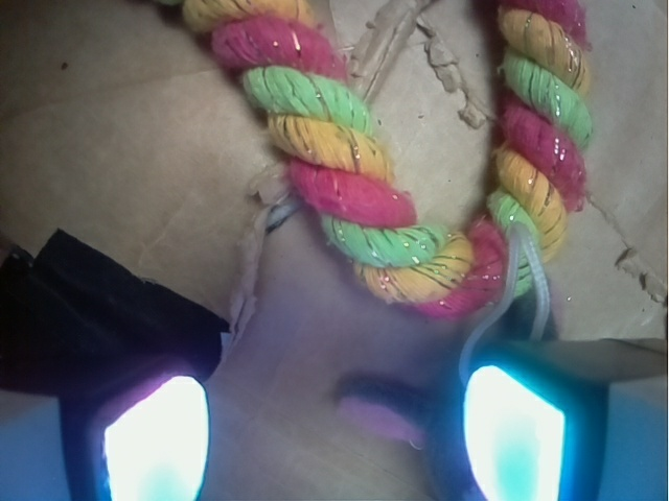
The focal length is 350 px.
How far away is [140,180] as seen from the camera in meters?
0.080

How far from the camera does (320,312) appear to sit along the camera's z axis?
86 mm

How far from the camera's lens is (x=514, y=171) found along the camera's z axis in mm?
74

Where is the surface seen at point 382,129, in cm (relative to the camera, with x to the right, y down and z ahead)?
(1.5, -2.9, 8.0)

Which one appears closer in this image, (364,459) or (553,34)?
(553,34)

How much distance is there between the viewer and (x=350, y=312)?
0.086 m

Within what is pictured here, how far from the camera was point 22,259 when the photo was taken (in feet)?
0.265

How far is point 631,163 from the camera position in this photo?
0.083m

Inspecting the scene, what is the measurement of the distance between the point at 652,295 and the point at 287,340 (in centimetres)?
10.2

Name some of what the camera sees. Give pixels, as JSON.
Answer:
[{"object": "red-yellow-green rope cane", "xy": [345, 204]}]

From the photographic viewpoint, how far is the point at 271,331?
0.086 meters

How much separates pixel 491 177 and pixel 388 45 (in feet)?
0.130

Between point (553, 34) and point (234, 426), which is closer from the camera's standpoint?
point (553, 34)

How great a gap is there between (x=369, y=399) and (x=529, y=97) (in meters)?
0.080

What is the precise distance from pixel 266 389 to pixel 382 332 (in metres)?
0.033

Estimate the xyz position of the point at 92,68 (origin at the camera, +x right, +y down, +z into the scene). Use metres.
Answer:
(-0.053, -0.044, 0.076)

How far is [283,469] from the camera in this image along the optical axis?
0.299 ft
